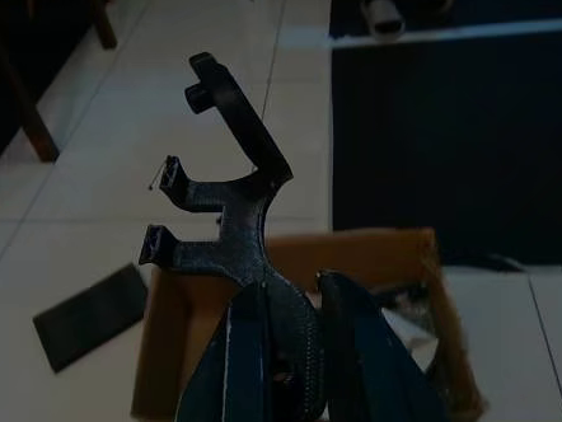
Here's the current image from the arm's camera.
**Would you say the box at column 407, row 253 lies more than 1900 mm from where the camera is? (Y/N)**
N

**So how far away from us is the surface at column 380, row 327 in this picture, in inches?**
3.4 in

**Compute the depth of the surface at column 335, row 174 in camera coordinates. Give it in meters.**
1.173 m

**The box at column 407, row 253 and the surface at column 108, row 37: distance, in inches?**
50.1 in

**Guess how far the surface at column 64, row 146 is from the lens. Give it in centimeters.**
135.0 cm

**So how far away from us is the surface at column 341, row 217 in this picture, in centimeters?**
108.2 cm

